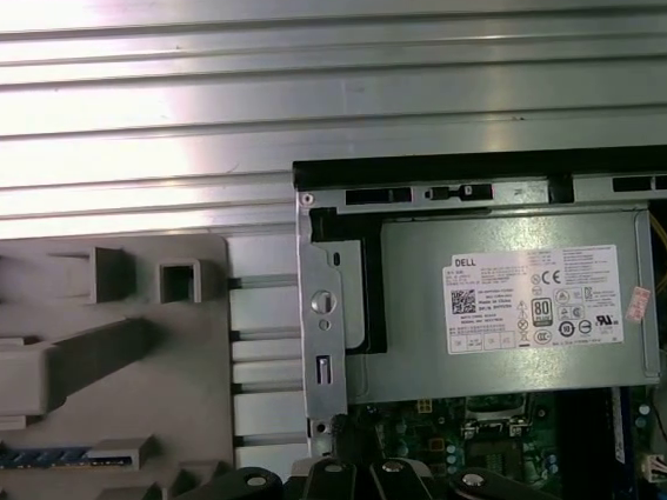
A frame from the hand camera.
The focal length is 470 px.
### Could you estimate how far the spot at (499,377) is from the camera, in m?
0.200 m

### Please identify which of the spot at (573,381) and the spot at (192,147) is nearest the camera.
the spot at (573,381)

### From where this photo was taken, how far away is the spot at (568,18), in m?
0.371 m

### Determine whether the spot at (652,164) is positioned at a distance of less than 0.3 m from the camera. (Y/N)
Y

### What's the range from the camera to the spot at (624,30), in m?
0.372 m

